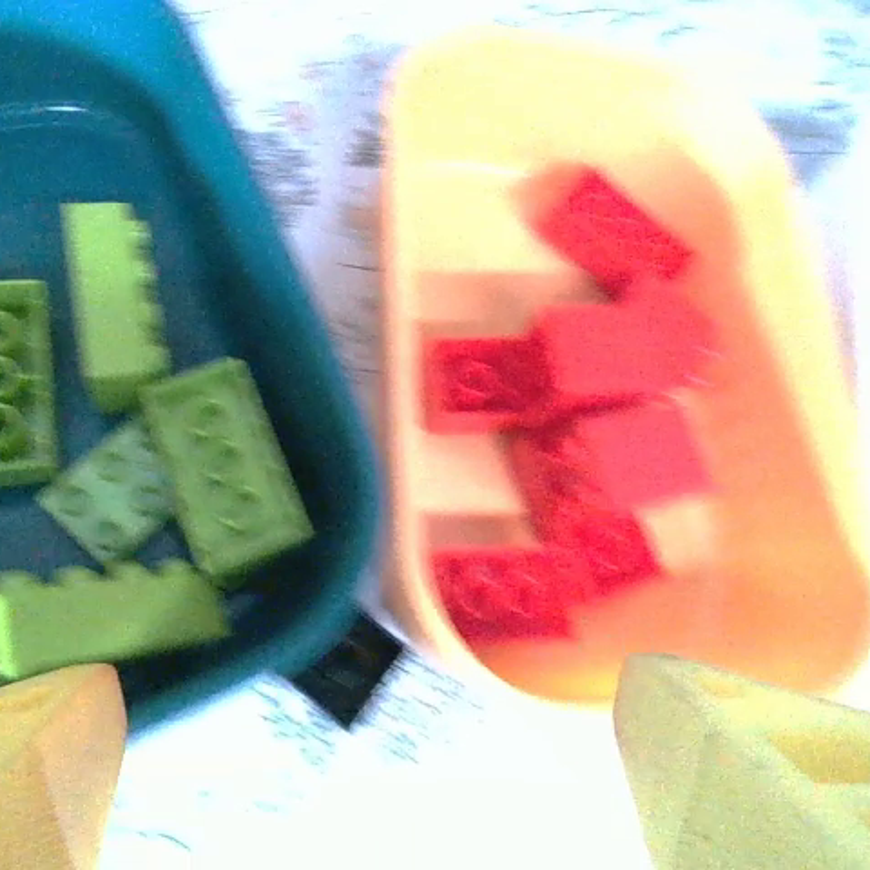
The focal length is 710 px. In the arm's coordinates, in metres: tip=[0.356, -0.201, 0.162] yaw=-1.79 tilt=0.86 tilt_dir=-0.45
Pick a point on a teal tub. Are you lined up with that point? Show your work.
Teal tub: at (323, 475)
Going straight down, the gripper lands at: (253, 707)
Gap right in the picture ≈ 0.014 m
Gap up in the picture ≈ 0.066 m
Picture right, in the arm's axes = (cos(yaw), sin(yaw)) = (cos(-1.79), sin(-1.79)) = (-0.217, -0.976)
Picture up, in the arm's axes = (-sin(yaw), cos(yaw)) = (0.976, -0.217)
Move = gap right * picture right + gap up * picture up = 0.014 * (-0.217, -0.976) + 0.066 * (0.976, -0.217) = (0.061, -0.028) m
Goal = tip + move = (0.356, -0.201) + (0.061, -0.028) = (0.417, -0.229) m
Distance to move = sqrt(0.061^2 + (-0.028)^2) = 0.067 m
Lined up (within 0.02 m)? 0.067 >= 0.02, so no
